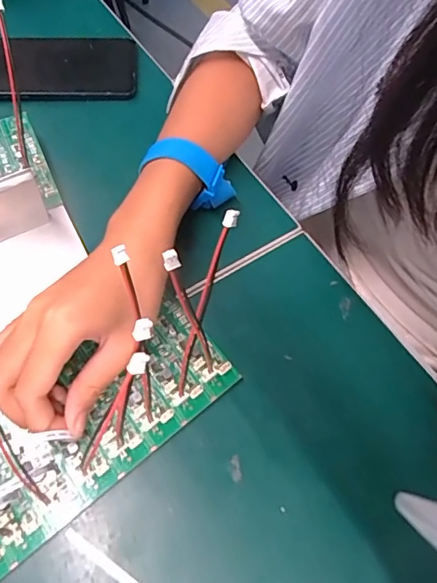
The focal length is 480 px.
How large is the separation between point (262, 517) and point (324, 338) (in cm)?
10.9

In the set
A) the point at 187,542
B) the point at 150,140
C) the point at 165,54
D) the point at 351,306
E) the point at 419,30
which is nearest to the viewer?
the point at 419,30

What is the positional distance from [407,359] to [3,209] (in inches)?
10.51

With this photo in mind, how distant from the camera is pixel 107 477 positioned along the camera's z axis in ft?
0.892

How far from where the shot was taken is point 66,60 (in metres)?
0.383

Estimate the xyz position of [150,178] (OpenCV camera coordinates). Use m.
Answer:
(-0.045, -0.075, 0.303)

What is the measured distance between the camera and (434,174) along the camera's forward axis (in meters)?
0.259

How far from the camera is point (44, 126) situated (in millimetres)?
367

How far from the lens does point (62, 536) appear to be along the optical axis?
0.264 m

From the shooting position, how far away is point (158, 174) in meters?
0.302

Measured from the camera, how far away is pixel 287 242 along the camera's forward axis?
0.350 metres

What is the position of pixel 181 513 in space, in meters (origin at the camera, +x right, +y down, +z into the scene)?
(-0.023, 0.115, 0.278)

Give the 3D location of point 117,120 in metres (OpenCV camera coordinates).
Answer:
(-0.085, -0.145, 0.380)

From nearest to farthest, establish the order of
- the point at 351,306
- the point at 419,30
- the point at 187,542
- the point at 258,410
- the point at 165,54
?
the point at 419,30 → the point at 187,542 → the point at 258,410 → the point at 351,306 → the point at 165,54

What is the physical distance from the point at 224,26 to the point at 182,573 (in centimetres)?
34.8

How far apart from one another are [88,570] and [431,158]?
0.889ft

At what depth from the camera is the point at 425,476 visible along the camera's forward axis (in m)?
0.296

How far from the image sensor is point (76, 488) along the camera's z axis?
0.266m

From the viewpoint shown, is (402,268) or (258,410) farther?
(402,268)

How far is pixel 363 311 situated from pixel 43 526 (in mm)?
227

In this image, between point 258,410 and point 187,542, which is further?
point 258,410

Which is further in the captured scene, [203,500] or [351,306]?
[351,306]

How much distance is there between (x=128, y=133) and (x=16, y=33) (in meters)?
0.147
